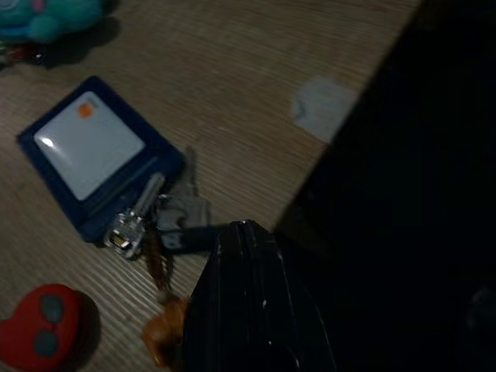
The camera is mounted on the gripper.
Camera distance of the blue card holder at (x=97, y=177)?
About 20.0 cm
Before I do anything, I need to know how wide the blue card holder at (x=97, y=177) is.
About 6.7 cm
